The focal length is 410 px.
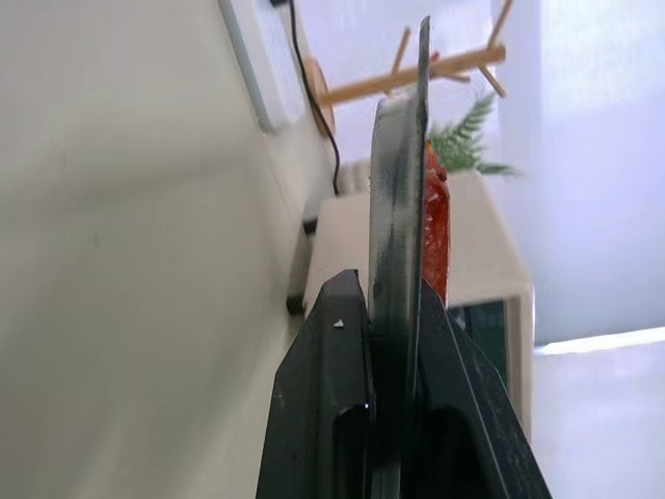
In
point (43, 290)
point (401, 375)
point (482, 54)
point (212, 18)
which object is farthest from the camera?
point (482, 54)

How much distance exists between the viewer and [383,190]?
0.229 ft

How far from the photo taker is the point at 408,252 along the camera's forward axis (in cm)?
6.4

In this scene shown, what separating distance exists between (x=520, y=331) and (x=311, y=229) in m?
0.228

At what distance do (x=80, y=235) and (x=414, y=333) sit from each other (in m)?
0.128

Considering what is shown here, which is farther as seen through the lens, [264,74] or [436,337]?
[264,74]

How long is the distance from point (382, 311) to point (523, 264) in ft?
0.912

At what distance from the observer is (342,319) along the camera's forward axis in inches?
2.84

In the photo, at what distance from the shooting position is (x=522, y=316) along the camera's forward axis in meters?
0.310

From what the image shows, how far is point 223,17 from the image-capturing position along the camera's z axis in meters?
0.327

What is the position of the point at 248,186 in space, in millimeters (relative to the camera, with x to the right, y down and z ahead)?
(-63, -49, 312)

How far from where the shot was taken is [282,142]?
426 millimetres

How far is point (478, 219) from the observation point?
1.188ft

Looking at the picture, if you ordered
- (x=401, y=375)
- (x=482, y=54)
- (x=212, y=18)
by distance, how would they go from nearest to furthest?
(x=401, y=375) → (x=212, y=18) → (x=482, y=54)

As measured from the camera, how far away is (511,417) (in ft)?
0.199

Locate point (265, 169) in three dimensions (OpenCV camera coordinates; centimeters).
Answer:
(-5.8, -7.1, 35.7)

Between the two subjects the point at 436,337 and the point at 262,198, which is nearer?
the point at 436,337

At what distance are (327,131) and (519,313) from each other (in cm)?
41.3

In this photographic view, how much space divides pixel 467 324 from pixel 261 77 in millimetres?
272

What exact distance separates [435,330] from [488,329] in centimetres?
29.3

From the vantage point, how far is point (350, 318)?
72mm

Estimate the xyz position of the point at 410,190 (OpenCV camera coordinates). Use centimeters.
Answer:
(1.2, -1.0, 6.5)
